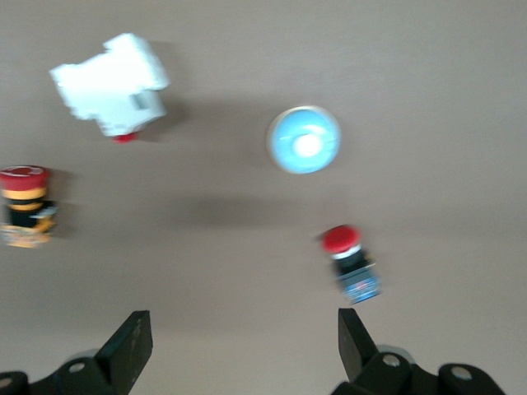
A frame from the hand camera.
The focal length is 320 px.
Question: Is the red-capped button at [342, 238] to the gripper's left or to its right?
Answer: right

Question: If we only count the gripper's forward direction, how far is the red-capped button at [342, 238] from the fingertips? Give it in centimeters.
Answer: 15.8

